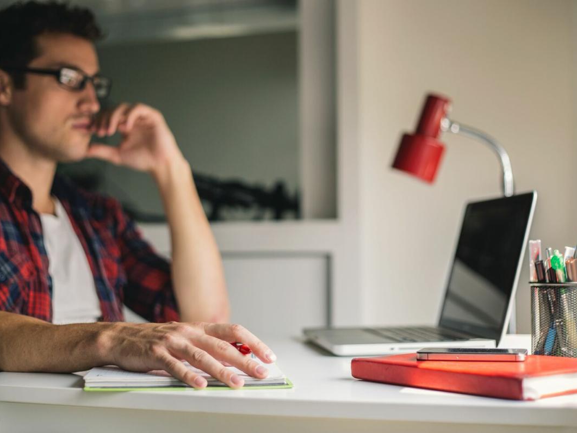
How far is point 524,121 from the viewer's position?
181cm

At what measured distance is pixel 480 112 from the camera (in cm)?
184

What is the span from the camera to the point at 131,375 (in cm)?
74

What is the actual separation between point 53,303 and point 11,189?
0.86 ft

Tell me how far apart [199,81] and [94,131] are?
509 mm

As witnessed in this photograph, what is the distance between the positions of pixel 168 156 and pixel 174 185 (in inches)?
3.1

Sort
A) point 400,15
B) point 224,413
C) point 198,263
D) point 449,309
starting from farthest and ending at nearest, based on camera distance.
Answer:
point 400,15 → point 198,263 → point 449,309 → point 224,413

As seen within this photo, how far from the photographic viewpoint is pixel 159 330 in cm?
79

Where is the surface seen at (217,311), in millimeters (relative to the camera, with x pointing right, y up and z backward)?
(-173, -233, -1610)

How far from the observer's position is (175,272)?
1614 mm

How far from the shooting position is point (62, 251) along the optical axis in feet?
5.10

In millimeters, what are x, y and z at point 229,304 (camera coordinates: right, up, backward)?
(-166, -246, -1846)

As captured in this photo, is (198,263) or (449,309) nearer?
(449,309)

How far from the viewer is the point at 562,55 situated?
1.78 m

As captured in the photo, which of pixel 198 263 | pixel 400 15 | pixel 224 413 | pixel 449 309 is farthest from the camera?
pixel 400 15

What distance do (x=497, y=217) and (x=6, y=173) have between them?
103cm

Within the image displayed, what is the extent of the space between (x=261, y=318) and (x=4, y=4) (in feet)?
4.41

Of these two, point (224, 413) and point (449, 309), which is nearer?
point (224, 413)

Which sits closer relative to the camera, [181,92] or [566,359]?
[566,359]

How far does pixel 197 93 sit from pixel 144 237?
477mm

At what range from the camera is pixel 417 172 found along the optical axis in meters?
1.50

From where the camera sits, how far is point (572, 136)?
1.75 metres

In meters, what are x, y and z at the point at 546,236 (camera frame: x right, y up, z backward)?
(0.67, -0.05, -1.72)
